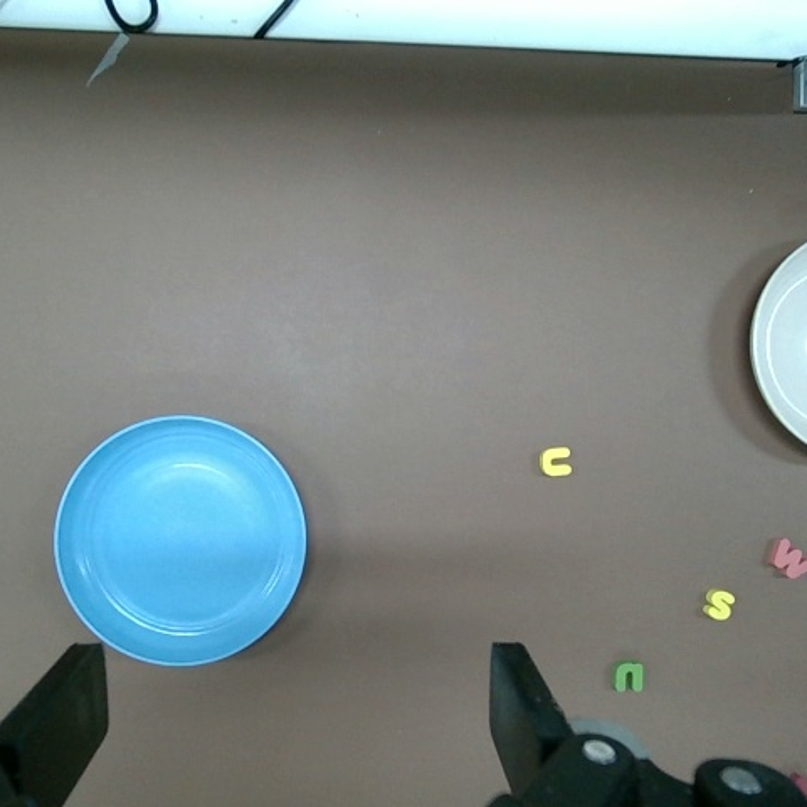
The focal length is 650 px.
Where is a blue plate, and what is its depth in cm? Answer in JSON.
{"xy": [180, 525], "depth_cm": 53.2}
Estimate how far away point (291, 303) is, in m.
0.548
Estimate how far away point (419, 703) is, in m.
0.540
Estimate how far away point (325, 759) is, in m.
0.536
